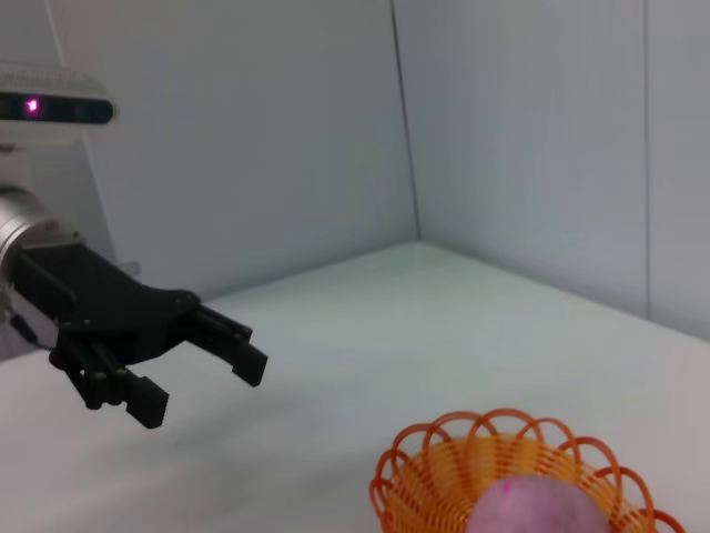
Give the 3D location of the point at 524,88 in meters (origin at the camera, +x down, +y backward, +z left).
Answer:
(-0.180, -0.676, -0.162)

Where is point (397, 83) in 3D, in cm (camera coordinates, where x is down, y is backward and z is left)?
(-24.1, -88.0, -4.7)

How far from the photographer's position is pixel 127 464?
499mm

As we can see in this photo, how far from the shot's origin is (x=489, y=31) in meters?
0.697

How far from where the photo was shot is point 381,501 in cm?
38.6

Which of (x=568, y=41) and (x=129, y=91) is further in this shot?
(x=129, y=91)

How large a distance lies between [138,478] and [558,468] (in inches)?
11.45

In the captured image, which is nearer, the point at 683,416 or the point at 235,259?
the point at 683,416

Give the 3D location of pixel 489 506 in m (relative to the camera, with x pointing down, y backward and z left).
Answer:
(0.109, -0.309, -0.058)

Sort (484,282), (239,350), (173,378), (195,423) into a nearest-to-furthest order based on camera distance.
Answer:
(239,350)
(195,423)
(173,378)
(484,282)

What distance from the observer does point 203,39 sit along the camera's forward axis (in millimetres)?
771

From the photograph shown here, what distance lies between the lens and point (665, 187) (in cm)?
55.5

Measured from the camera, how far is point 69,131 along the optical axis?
45.9cm

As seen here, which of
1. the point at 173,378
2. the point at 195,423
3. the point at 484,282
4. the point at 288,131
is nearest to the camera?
the point at 195,423

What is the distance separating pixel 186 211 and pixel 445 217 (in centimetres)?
32.7

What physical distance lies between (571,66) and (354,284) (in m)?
0.346

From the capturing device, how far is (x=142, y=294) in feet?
1.283

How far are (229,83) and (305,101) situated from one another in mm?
97

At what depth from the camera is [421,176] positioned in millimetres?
904

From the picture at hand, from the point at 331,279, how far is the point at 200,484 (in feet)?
1.346

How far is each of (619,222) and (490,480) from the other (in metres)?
0.318

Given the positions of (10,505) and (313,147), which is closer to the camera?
(10,505)

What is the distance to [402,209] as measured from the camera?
3.058 feet
